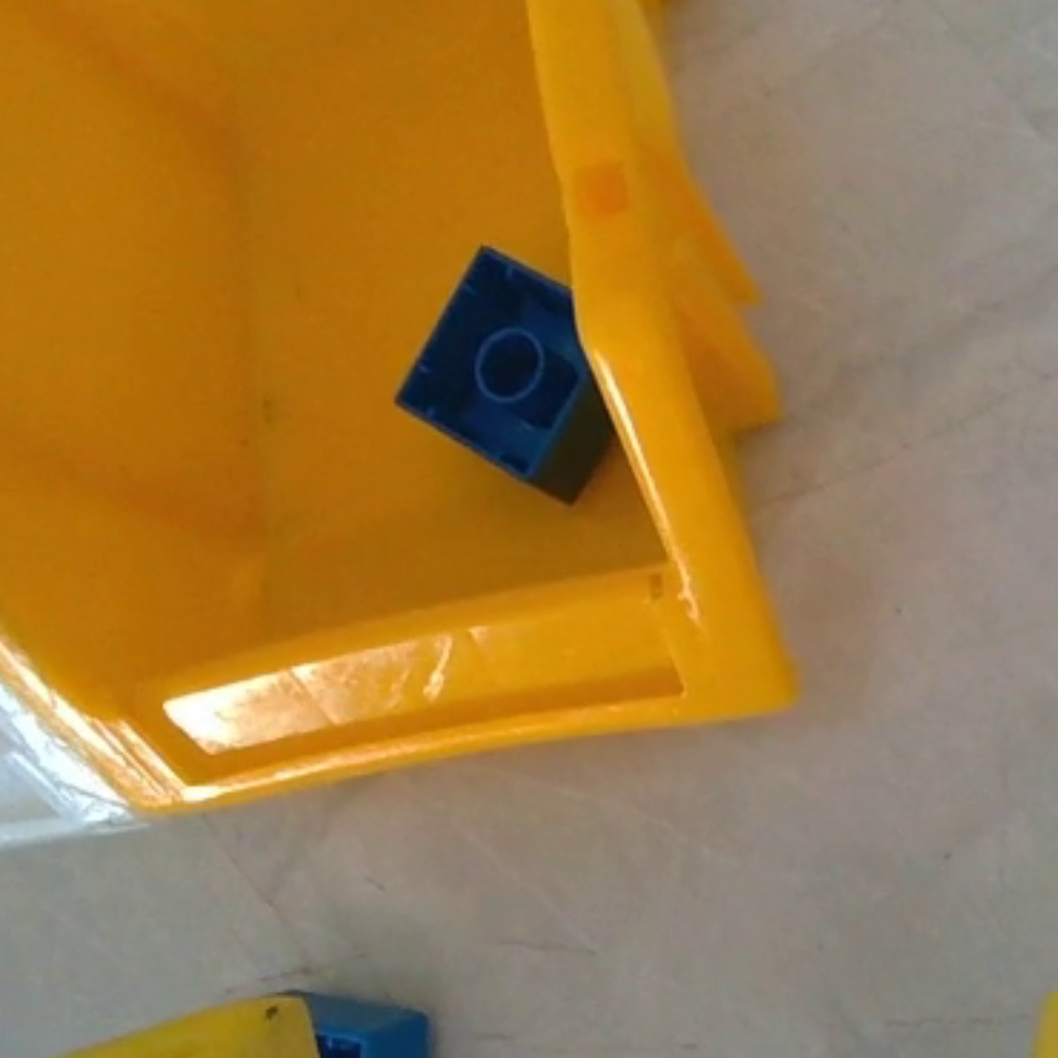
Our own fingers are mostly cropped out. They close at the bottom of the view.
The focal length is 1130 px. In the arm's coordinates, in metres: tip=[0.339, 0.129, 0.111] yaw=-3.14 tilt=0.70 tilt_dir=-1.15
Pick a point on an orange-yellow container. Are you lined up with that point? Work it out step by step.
Orange-yellow container: at (187, 181)
Where the gripper would land if it went straight down: (867, 940)
Gap right in the image ≈ -0.126 m
Gap up in the image ≈ 0.148 m
Image right, in the arm's axes = (cos(yaw), sin(yaw)) = (cos(-3.14), sin(-3.14)) = (-1.000, -0.002)
Image up, in the arm's axes = (-sin(yaw), cos(yaw)) = (0.002, -1.000)
Move = gap right × image right + gap up × image up = -0.126 × (-1.000, -0.002) + 0.148 × (0.002, -1.000) = (0.126, -0.148) m
Target = tip + move = (0.339, 0.129) + (0.126, -0.148) = (0.465, -0.019) m
Length of the move = √(0.126² + (-0.148)²) = 0.194 m
Lined up (within 0.02 m)? 0.194 ≥ 0.02, so no
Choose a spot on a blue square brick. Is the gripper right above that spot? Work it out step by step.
Blue square brick: at (370, 1047)
Where the gripper would land if it went straight down: (867, 940)
Gap right in the image ≈ -0.081 m
Gap up in the image ≈ -0.018 m
Image right, in the arm's axes = (cos(yaw), sin(yaw)) = (cos(-3.14), sin(-3.14)) = (-1.000, -0.002)
Image up, in the arm's axes = (-sin(yaw), cos(yaw)) = (0.002, -1.000)
Move = gap right × image right + gap up × image up = -0.081 × (-1.000, -0.002) + (-0.018) × (0.002, -1.000) = (0.081, 0.018) m
Target = tip + move = (0.339, 0.129) + (0.081, 0.018) = (0.420, 0.147) m
Length of the move = √(0.081² + 0.018²) = 0.083 m
Lined up (within 0.02 m)? 0.083 ≥ 0.02, so no
